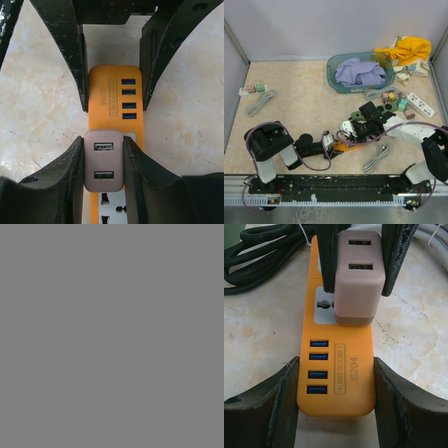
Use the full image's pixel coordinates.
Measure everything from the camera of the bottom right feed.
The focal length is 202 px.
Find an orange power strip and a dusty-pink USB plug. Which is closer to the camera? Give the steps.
Orange power strip: pixel (336, 364), depth ≈ 12.9 cm
Dusty-pink USB plug: pixel (357, 280), depth ≈ 10.1 cm
Comparison: 10.1 < 12.9
Closer to the camera: dusty-pink USB plug
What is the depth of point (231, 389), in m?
0.15
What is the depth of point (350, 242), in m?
0.11
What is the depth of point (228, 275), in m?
0.18
